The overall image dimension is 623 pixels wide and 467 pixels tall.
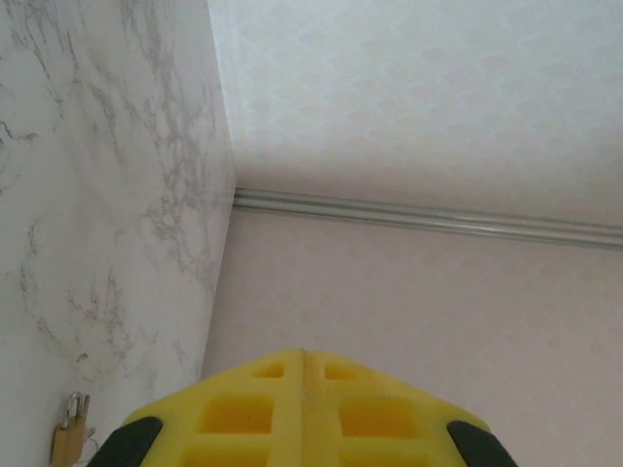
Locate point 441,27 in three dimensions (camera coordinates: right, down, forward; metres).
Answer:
(0.142, -0.224, 0.486)

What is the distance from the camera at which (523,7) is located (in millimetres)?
454

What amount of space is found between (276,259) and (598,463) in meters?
0.624

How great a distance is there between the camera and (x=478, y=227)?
85.2 cm

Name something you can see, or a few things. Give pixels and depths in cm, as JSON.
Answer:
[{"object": "small brass padlock", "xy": [68, 438], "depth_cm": 26.0}]

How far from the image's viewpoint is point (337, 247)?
0.843 meters

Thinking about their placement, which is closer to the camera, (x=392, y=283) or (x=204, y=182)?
(x=204, y=182)

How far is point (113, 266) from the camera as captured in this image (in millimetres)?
317

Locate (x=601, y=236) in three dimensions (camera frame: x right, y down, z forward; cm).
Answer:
(55.7, 0.7, 86.1)

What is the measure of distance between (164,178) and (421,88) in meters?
0.348

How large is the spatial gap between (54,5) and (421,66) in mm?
425

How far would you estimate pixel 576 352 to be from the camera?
2.596ft

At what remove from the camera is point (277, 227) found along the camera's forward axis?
85.2cm

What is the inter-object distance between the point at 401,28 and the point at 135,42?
302 mm

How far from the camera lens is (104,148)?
0.930ft

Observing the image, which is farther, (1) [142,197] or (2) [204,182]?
(2) [204,182]

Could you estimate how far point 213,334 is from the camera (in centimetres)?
75.8

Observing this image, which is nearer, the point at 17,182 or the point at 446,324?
the point at 17,182
